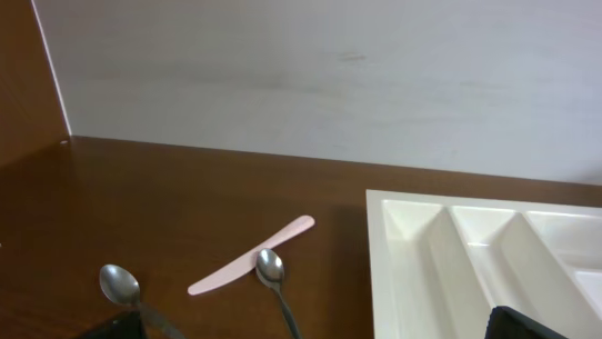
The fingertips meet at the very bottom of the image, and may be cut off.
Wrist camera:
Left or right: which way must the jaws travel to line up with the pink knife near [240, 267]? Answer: left
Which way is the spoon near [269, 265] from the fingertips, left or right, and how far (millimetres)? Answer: left 48 mm
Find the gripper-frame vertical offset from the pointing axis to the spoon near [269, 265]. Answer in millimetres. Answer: down 137 mm
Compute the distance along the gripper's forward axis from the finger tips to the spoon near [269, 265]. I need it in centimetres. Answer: approximately 21.5 cm
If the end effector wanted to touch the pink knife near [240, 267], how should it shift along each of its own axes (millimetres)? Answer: left 80 mm, down 151 mm, forward 231 mm
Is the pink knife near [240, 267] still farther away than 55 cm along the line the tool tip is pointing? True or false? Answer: false
